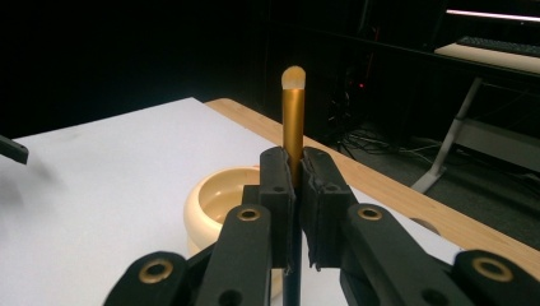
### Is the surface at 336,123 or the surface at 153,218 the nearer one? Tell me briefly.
The surface at 153,218 is closest.

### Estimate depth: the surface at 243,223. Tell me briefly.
The depth is 67 millimetres.

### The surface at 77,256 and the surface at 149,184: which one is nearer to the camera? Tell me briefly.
The surface at 77,256 is nearer.

